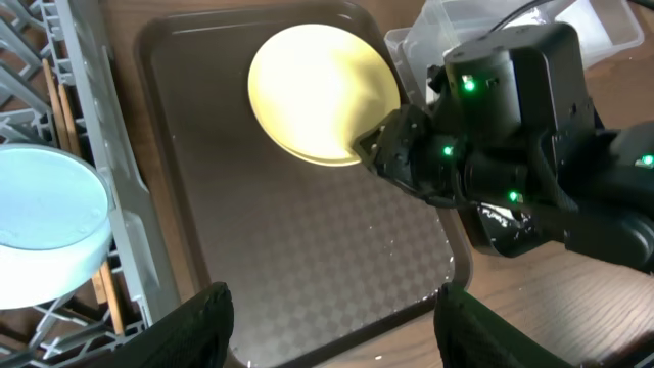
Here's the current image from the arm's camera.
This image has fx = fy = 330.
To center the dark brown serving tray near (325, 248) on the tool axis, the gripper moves 4 mm to the left and 151 mm down.
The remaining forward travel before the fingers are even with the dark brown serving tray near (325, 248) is 225 mm.
